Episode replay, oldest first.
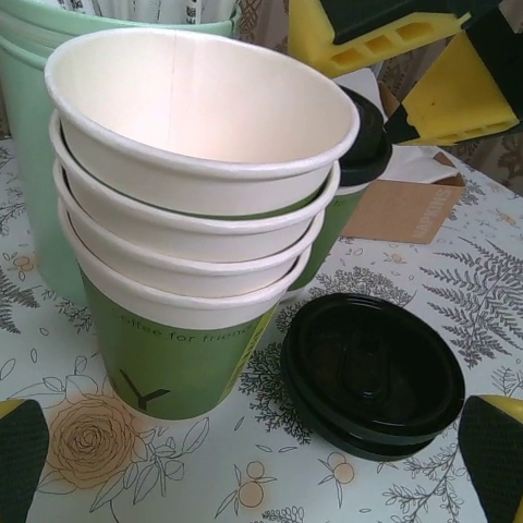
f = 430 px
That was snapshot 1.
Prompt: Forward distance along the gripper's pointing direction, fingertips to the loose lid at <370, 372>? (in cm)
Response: 10.8 cm

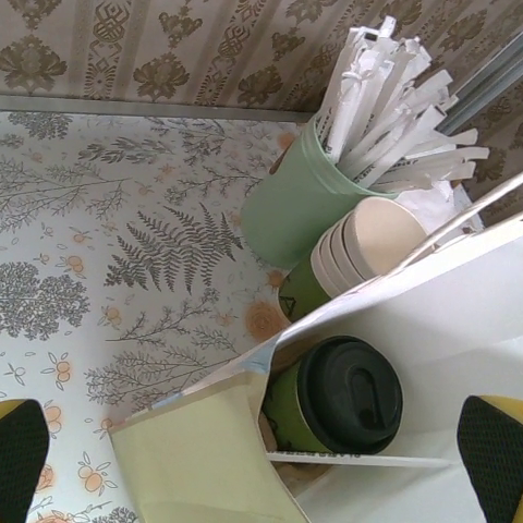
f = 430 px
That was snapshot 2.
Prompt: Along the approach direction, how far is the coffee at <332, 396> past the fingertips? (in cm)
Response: 15.3 cm

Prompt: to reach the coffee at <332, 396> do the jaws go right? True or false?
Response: true

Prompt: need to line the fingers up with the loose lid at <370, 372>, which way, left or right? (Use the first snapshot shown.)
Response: right

